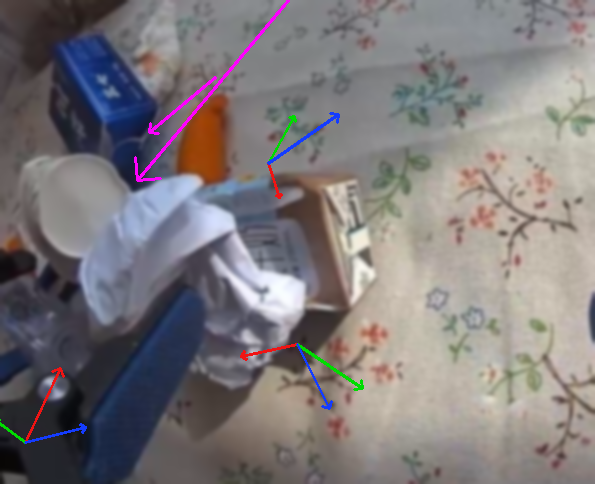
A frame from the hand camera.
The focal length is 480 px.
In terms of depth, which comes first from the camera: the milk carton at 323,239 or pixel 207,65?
The milk carton at 323,239.
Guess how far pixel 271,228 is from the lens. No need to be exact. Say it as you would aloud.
One hundred ninety-three millimetres.
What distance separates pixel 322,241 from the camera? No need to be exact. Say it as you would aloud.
One hundred eighty-one millimetres.
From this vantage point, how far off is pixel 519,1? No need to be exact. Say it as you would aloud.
Two hundred thirteen millimetres.
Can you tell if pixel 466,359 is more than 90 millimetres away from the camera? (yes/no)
Yes.
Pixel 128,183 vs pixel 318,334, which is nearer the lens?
Pixel 318,334.
